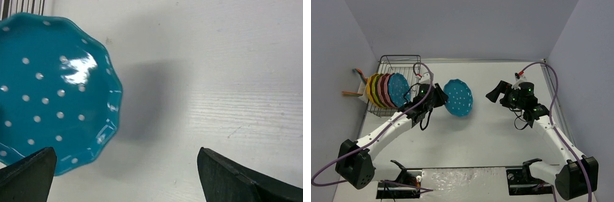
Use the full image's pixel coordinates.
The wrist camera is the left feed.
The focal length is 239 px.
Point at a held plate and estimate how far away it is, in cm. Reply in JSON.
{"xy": [39, 89], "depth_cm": 28.6}
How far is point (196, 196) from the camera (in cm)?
31.2
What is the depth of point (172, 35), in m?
0.35
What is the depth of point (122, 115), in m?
0.40
